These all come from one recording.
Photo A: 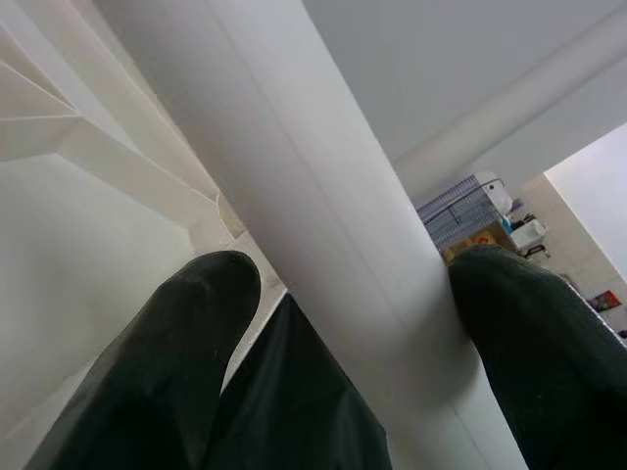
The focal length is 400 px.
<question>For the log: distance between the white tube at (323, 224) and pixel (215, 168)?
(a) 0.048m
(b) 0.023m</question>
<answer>b</answer>
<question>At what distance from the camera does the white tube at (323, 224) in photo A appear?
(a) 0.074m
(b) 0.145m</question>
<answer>a</answer>
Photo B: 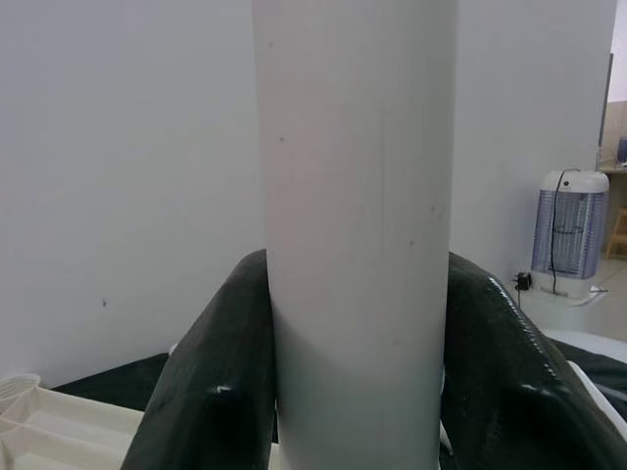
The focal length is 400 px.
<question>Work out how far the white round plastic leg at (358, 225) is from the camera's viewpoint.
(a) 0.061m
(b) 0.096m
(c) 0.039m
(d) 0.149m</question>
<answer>a</answer>
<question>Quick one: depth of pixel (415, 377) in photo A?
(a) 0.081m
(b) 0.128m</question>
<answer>a</answer>
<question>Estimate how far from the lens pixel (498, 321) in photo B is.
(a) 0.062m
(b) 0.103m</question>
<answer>a</answer>
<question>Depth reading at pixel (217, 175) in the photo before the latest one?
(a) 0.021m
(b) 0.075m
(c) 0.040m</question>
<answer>b</answer>
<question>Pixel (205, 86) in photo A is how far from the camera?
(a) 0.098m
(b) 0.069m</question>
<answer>b</answer>
